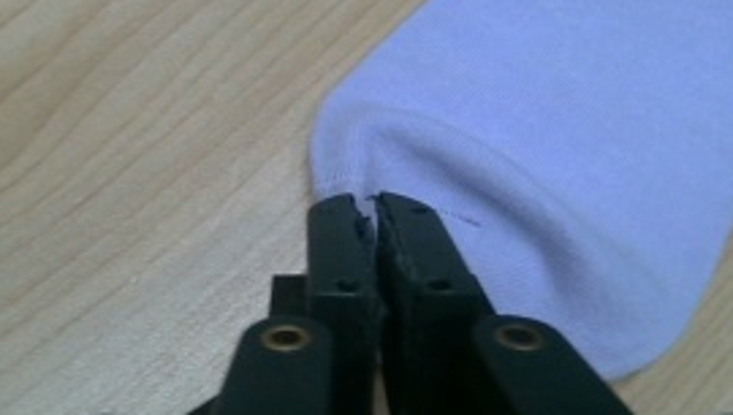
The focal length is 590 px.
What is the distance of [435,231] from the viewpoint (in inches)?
3.49

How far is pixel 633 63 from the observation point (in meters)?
0.136

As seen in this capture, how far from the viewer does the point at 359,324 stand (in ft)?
0.245

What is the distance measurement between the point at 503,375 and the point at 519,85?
7.7 cm

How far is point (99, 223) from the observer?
0.108m

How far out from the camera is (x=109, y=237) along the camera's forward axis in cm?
10.8

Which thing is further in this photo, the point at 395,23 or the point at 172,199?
the point at 395,23

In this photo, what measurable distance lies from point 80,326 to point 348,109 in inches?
2.52

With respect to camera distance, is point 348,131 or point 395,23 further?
point 395,23

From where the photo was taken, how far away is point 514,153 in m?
0.114

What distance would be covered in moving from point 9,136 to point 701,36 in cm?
15.5

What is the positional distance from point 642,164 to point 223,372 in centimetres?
8.9

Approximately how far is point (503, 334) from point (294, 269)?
0.164 feet

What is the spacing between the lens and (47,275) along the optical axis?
4.03 inches

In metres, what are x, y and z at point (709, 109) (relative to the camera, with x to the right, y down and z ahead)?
(0.072, -0.021, 0.133)

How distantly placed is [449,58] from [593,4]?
1.66 inches

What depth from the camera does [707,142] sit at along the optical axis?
5.02 inches

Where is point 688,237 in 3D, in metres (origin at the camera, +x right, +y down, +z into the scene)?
(0.058, 0.005, 0.114)

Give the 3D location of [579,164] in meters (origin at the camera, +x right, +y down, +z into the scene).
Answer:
(0.040, -0.008, 0.116)

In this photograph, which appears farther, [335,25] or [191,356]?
[335,25]

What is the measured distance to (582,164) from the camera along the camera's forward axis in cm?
11.7
